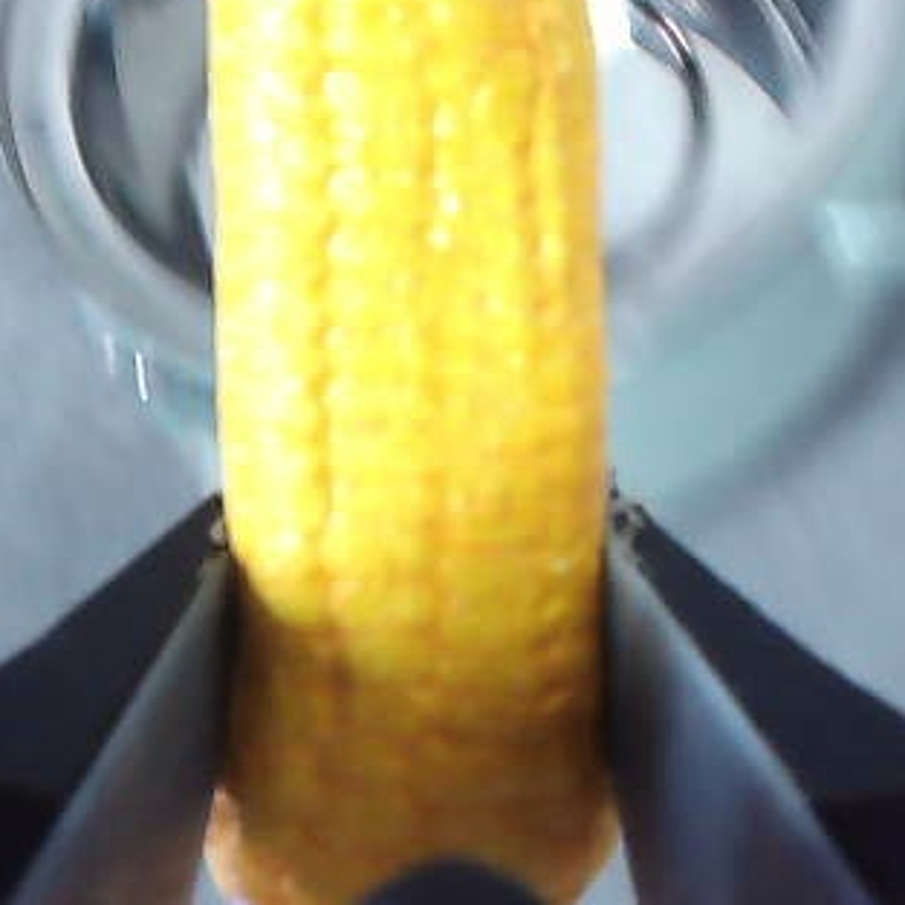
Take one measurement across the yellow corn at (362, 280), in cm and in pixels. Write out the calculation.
Physical span ≈ 3.3 cm
Endpoints: (216, 281), (604, 279)
Apparent span = √((604 − 216)² + (281 − 279)²) = 388 px
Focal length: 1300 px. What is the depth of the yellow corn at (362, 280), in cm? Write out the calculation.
Distance from the camera = focal length × physical span / apparent span = 1300 × 3.3 / 388 = 11.1 cm
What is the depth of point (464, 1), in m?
0.10
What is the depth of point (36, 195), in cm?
33.4
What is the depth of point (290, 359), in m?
0.11
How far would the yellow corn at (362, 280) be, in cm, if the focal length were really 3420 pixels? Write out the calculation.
Distance from the camera = focal length × physical span / apparent span = 3420 × 3.3 / 388 = 29.1 cm
